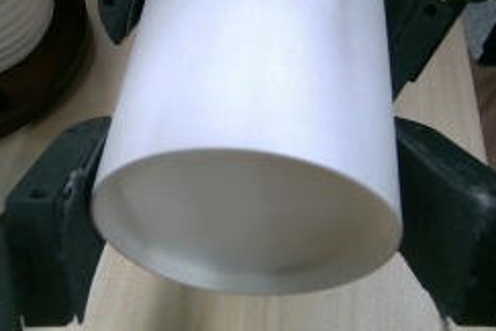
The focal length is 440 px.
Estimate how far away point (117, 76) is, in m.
0.188
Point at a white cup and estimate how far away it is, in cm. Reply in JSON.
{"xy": [248, 78], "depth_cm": 6.3}
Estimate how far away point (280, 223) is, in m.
0.069
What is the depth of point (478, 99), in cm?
27.1
